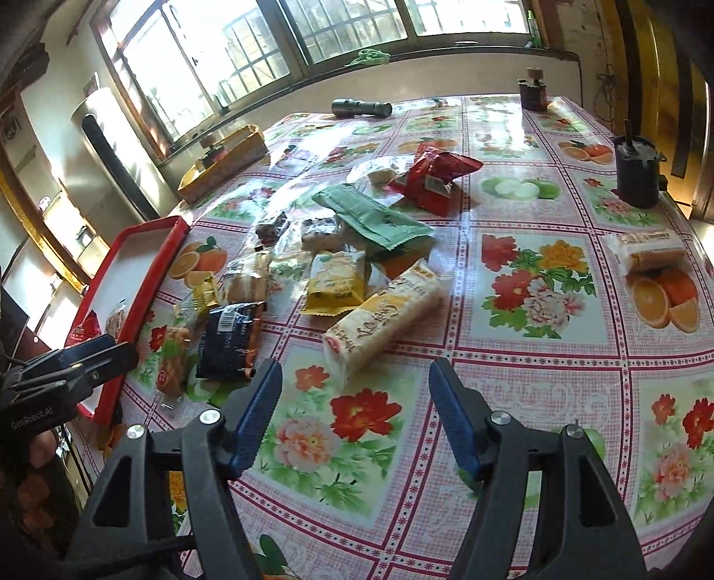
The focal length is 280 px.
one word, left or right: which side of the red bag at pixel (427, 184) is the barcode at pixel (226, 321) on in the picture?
left
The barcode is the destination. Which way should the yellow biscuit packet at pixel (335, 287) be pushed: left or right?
left
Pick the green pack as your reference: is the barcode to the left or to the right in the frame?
left
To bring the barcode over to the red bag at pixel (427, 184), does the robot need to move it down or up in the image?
up
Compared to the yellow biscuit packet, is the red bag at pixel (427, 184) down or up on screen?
up
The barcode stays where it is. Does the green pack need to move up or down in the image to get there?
down
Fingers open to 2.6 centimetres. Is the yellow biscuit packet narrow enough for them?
no
